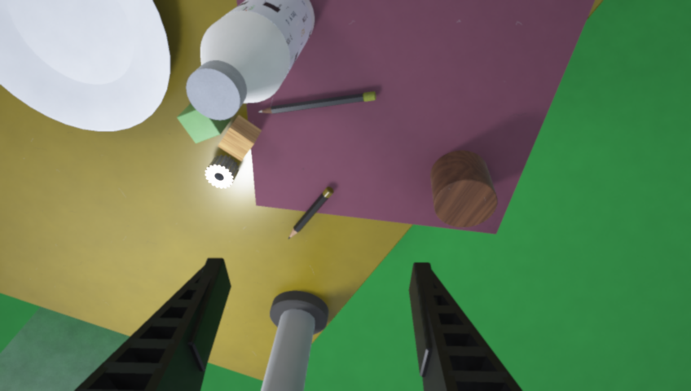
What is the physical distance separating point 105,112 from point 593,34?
109.4 centimetres

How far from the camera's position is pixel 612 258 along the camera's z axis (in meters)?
1.433

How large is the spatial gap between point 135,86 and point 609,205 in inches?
55.65

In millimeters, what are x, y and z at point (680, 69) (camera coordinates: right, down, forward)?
(868, -326, 1016)

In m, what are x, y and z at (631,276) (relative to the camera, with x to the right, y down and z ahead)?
(1.078, 0.305, 1.477)

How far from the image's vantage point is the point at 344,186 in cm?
46.2

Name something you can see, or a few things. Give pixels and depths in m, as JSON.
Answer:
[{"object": "bottle", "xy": [248, 54], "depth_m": 0.232}, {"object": "cube", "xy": [239, 138], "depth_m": 0.402}, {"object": "block", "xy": [200, 125], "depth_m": 0.393}, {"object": "gear", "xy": [222, 171], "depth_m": 0.439}, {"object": "plate", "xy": [85, 59], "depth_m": 0.393}, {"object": "pencil", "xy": [321, 103], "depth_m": 0.391}]

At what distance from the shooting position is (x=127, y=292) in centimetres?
63.8

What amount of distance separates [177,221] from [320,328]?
0.875ft

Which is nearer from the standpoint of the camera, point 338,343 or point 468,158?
point 468,158

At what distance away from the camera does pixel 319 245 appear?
0.526 meters

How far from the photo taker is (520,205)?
1.331m

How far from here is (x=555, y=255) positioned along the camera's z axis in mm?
1452

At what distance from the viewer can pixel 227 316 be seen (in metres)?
0.650

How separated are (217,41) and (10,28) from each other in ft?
0.971

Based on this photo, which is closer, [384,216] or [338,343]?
[384,216]

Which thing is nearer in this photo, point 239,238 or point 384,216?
point 384,216

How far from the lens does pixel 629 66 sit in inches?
40.31
